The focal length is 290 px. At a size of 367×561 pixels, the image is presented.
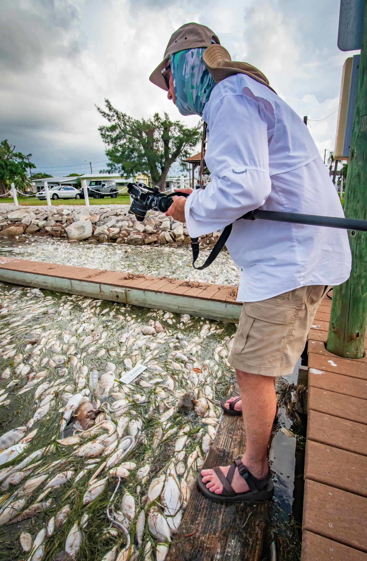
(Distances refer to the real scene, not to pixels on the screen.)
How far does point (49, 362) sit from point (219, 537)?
185 centimetres

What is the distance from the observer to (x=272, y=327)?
1.04m

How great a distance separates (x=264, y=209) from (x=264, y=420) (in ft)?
2.70

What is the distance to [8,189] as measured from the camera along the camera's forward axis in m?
28.3

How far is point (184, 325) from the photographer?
10.1ft

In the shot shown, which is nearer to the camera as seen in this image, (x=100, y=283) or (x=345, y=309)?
(x=345, y=309)

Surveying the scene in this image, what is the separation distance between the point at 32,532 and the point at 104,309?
92.4 inches

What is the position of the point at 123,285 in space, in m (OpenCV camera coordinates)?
(-0.72, 0.06, 3.43)

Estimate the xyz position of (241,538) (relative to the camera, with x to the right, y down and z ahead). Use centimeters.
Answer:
(23, 104, 116)

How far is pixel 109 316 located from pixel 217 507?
232 cm

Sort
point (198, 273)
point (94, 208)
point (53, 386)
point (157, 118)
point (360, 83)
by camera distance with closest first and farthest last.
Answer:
point (360, 83)
point (53, 386)
point (198, 273)
point (94, 208)
point (157, 118)

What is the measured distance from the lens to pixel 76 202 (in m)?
17.3

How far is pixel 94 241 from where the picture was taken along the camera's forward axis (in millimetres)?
7547

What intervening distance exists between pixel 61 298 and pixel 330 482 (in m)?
3.46

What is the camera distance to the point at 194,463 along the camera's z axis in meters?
1.55

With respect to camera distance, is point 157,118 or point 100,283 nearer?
point 100,283

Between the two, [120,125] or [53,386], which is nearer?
[53,386]

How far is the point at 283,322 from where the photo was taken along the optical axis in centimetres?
103

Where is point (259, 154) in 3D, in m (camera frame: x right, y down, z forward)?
(0.23, -0.38, 0.87)

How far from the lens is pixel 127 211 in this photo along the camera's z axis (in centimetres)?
929

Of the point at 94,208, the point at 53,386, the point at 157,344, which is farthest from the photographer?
the point at 94,208

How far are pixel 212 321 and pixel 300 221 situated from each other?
2321 millimetres

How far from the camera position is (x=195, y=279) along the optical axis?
4445mm
